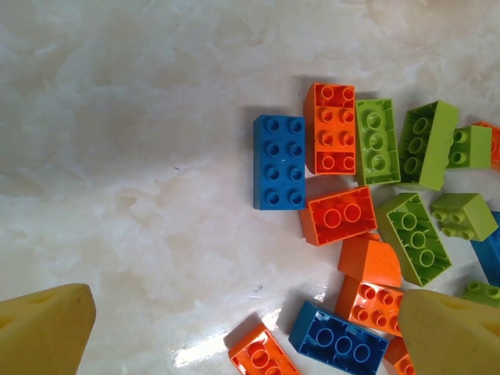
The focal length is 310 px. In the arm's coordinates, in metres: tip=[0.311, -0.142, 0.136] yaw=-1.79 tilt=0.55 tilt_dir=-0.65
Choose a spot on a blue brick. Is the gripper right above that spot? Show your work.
Blue brick: at (278, 134)
Going straight down, the gripper lands at: (202, 247)
Gap right in the picture ≈ 0.047 m
Gap up in the picture ≈ 0.076 m
Picture right, in the arm's axes = (cos(yaw), sin(yaw)) = (cos(-1.79), sin(-1.79)) = (-0.217, -0.976)
Picture up, in the arm's axes = (-sin(yaw), cos(yaw)) = (0.976, -0.217)
Move = gap right · picture right + gap up · picture up = 0.047 · (-0.217, -0.976) + 0.076 · (0.976, -0.217) = (0.064, -0.062) m
Target = tip + move = (0.311, -0.142) + (0.064, -0.062) = (0.375, -0.204) m
Length of the move = √(0.064² + (-0.062)²) = 0.089 m
Lined up (within 0.02 m)? 0.089 ≥ 0.02, so no
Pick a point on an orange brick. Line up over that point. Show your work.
Orange brick: at (369, 305)
Going straight down, the gripper lands at: (202, 247)
Gap right in the picture ≈ 0.117 m
Gap up in the picture ≈ -0.043 m
Picture right, in the arm's axes = (cos(yaw), sin(yaw)) = (cos(-1.79), sin(-1.79)) = (-0.217, -0.976)
Picture up, in the arm's axes = (-sin(yaw), cos(yaw)) = (0.976, -0.217)
Move = gap right · picture right + gap up · picture up = 0.117 · (-0.217, -0.976) + (-0.043) · (0.976, -0.217) = (-0.067, -0.105) m
Target = tip + move = (0.311, -0.142) + (-0.067, -0.105) = (0.244, -0.247) m
Length of the move = √((-0.067)² + (-0.105)²) = 0.125 m
Lined up already (within 0.02 m)? 0.125 ≥ 0.02, so no
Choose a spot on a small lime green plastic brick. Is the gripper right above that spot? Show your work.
Small lime green plastic brick: at (377, 159)
Going straight down, the gripper lands at: (202, 247)
Gap right in the picture ≈ 0.132 m
Gap up in the picture ≈ 0.064 m
Picture right, in the arm's axes = (cos(yaw), sin(yaw)) = (cos(-1.79), sin(-1.79)) = (-0.217, -0.976)
Picture up, in the arm's axes = (-sin(yaw), cos(yaw)) = (0.976, -0.217)
Move = gap right · picture right + gap up · picture up = 0.132 · (-0.217, -0.976) + 0.064 · (0.976, -0.217) = (0.034, -0.143) m
Target = tip + move = (0.311, -0.142) + (0.034, -0.143) = (0.345, -0.285) m
Length of the move = √(0.034² + (-0.143)²) = 0.147 m
Lined up (within 0.02 m)? 0.147 ≥ 0.02, so no
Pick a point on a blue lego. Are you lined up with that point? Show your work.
Blue lego: at (487, 249)
Going straight down, the gripper lands at: (202, 247)
Gap right in the picture ≈ 0.232 m
Gap up in the picture ≈ -0.007 m
Picture right, in the arm's axes = (cos(yaw), sin(yaw)) = (cos(-1.79), sin(-1.79)) = (-0.217, -0.976)
Picture up, in the arm's axes = (-sin(yaw), cos(yaw)) = (0.976, -0.217)
Move = gap right · picture right + gap up · picture up = 0.232 · (-0.217, -0.976) + (-0.007) · (0.976, -0.217) = (-0.057, -0.225) m
Target = tip + move = (0.311, -0.142) + (-0.057, -0.225) = (0.254, -0.367) m
Length of the move = √((-0.057)² + (-0.225)²) = 0.232 m
Lined up (within 0.02 m)? 0.232 ≥ 0.02, so no
